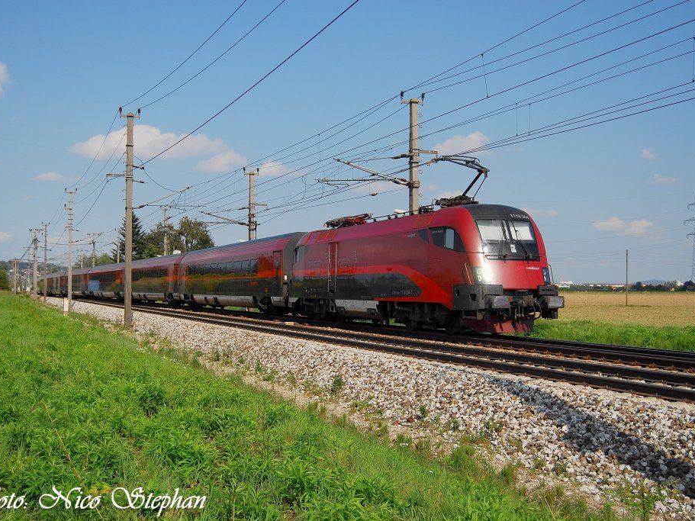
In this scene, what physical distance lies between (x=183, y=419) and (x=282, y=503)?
2580mm

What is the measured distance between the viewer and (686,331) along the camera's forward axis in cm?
2209

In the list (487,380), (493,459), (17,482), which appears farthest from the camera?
(487,380)

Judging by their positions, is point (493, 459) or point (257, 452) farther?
point (493, 459)

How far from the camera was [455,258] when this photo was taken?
53.7ft

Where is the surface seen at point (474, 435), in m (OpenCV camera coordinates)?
(1.85, 2.55, 8.71)

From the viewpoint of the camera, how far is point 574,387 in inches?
392

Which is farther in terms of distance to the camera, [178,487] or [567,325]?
[567,325]

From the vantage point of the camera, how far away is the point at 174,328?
24.5m

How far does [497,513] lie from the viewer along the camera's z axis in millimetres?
4858

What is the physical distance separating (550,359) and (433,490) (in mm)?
7165

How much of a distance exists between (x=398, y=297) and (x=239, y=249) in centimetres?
1619

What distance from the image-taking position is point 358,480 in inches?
216

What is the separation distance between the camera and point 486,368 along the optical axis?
39.6ft

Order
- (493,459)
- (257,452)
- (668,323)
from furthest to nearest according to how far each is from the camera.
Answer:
(668,323)
(493,459)
(257,452)

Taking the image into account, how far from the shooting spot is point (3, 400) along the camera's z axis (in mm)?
8145

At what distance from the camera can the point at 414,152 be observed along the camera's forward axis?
2208 centimetres

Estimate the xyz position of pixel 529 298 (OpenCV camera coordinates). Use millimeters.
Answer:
(4933, 1034, 16263)

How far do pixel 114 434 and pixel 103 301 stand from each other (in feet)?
182

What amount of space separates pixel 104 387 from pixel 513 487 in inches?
243

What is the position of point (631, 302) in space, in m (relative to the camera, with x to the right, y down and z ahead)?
(31.13, 4.61, 65.99)

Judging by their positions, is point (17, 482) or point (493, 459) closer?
point (17, 482)

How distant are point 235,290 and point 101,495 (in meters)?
27.8
